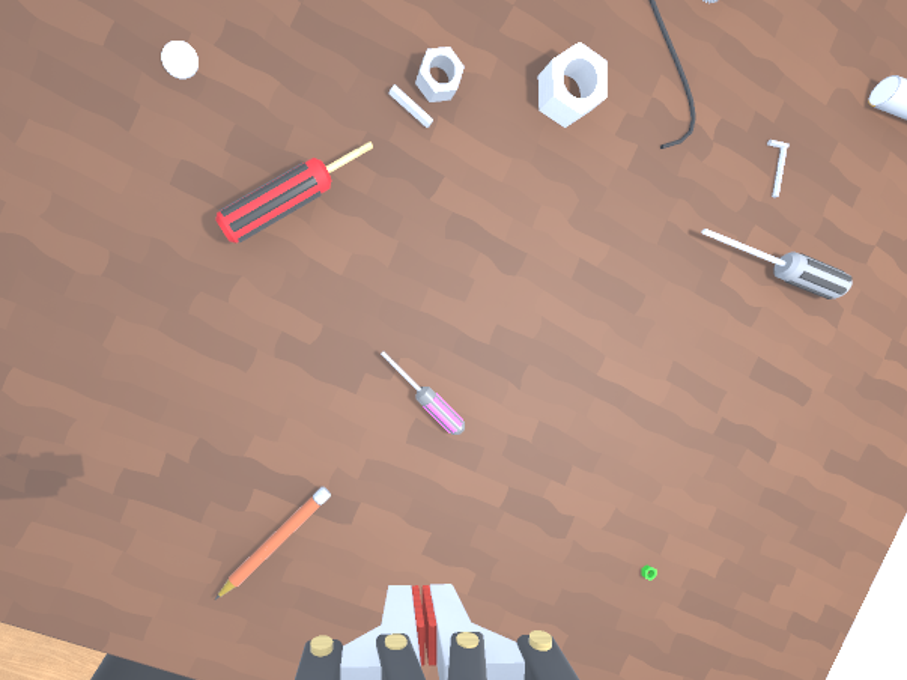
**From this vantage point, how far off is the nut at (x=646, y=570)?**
Estimated at 0.39 metres.

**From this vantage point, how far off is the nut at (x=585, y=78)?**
Estimated at 0.34 metres.

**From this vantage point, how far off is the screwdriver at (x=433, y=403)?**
Estimated at 0.34 metres.

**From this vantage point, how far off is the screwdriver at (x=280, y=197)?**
Estimated at 0.30 metres.

